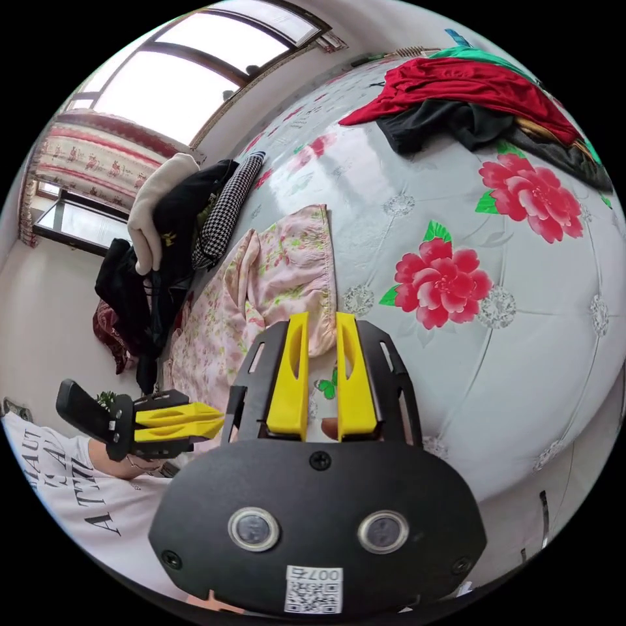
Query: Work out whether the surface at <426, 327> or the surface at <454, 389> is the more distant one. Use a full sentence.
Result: Of the surface at <426, 327> and the surface at <454, 389>, the one farther from the camera is the surface at <426, 327>.
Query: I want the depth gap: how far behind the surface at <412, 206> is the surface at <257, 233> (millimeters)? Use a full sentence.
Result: The additional distance from the camera to the surface at <257, 233>, beyond the surface at <412, 206>, is 183 mm.
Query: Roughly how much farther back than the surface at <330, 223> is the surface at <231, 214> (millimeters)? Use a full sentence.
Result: Compared with the surface at <330, 223>, the surface at <231, 214> is farther from the lens by 205 mm.
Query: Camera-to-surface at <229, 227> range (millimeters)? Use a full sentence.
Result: The estimated depth of the surface at <229, 227> from the camera is 434 mm.
